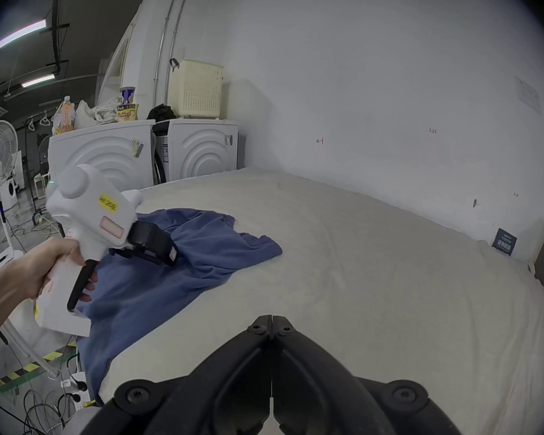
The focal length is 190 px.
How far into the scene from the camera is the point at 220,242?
36.0cm

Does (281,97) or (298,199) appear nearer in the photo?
(298,199)

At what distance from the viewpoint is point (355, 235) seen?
0.49 metres

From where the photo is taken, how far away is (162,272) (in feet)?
0.96

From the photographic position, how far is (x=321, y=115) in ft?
3.50

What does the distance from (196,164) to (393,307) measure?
1.21 metres

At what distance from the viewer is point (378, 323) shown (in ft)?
0.77

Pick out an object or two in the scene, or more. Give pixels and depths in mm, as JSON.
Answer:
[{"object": "shirt", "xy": [219, 251], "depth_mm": 346}]

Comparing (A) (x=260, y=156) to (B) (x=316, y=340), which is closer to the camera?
(B) (x=316, y=340)

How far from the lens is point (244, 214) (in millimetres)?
554

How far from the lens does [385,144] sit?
89.1cm

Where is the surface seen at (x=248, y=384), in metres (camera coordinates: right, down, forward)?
(-0.010, 0.070, 0.060)

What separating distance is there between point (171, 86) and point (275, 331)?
1.69m

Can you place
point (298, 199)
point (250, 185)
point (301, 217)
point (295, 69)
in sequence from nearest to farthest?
point (301, 217) < point (298, 199) < point (250, 185) < point (295, 69)

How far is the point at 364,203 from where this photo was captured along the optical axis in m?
0.81

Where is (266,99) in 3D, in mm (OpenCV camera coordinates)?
(-38, -877, 1266)

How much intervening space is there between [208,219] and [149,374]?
360mm

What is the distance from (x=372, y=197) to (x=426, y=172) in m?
0.35
